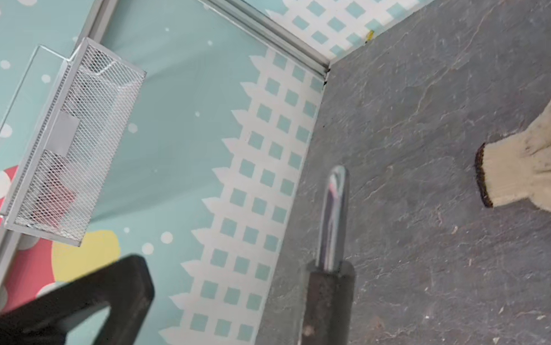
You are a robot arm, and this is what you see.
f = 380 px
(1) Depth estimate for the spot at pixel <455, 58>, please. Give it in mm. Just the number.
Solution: 475
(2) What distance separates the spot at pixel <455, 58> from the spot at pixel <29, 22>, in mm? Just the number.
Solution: 649
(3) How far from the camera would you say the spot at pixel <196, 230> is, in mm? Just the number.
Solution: 735
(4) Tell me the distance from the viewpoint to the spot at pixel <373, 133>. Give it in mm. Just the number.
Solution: 578
